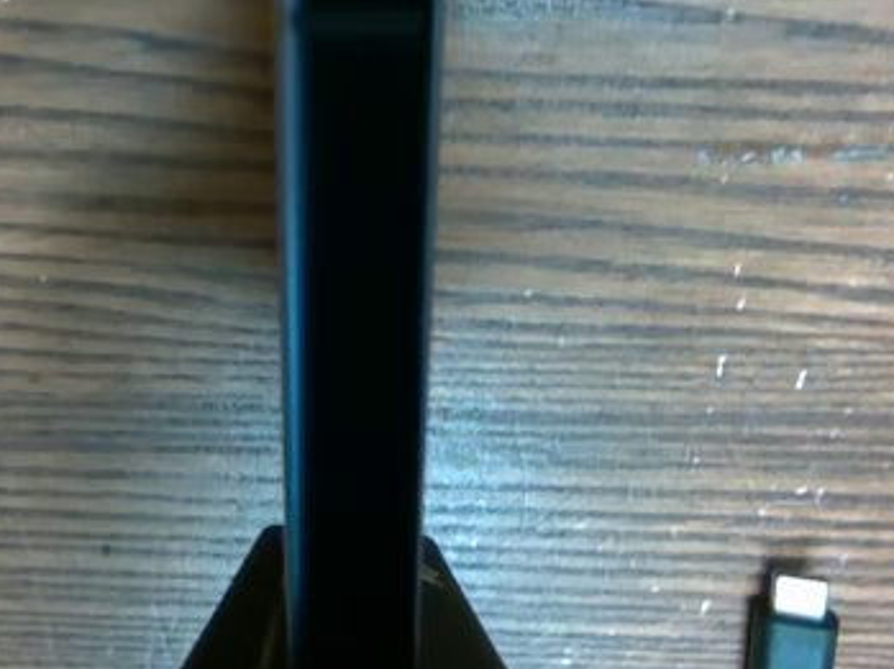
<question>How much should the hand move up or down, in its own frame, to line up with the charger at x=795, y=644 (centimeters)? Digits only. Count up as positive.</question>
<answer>-3.9</answer>
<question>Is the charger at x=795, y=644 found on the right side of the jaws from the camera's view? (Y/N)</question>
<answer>Y</answer>
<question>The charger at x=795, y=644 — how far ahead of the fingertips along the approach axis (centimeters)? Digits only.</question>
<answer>2.3</answer>
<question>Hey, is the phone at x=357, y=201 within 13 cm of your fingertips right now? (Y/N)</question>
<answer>Y</answer>
